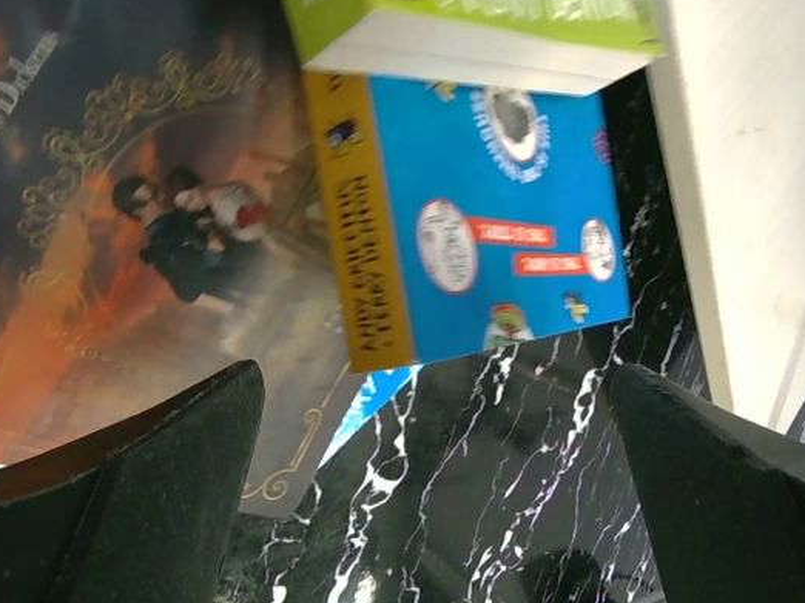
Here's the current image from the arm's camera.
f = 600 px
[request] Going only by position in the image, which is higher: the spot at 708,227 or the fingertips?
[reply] the spot at 708,227
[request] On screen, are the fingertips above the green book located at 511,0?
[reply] no
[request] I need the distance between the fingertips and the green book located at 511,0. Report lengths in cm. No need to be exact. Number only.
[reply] 9
